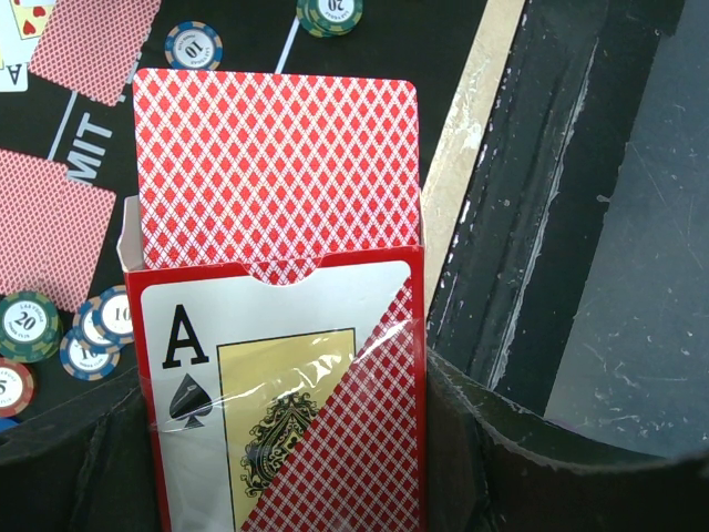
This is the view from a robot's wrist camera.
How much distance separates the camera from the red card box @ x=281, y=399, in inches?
4.1in.
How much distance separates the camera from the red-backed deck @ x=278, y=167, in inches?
4.0in.
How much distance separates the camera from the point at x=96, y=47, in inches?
12.6in.
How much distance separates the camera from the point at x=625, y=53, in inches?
15.4in.
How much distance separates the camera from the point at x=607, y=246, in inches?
15.2in.
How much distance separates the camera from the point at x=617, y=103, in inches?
15.3in.
